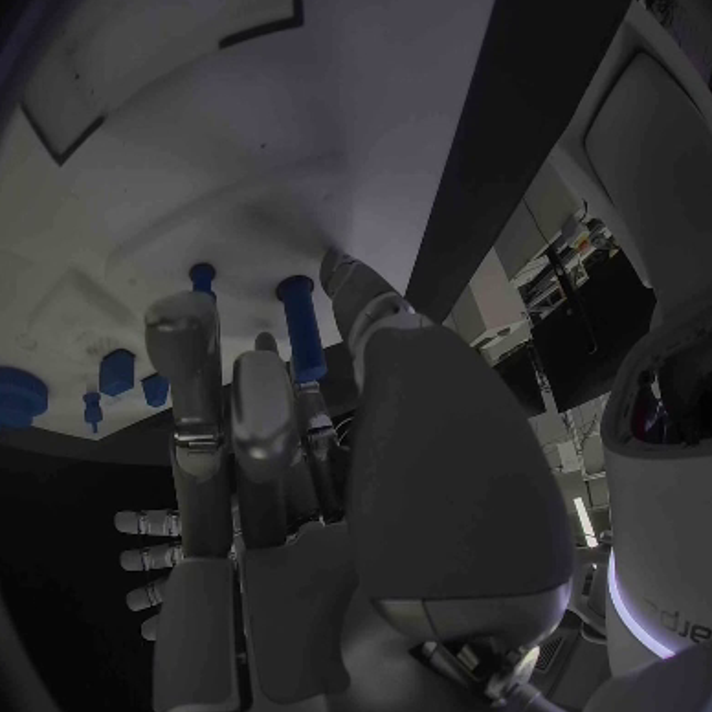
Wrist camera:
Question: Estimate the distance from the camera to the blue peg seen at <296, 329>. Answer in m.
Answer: 0.118 m

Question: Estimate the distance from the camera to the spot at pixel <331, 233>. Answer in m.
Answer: 0.114 m

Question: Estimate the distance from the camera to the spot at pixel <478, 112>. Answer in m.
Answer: 0.083 m

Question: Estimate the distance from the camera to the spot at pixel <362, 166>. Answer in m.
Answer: 0.094 m

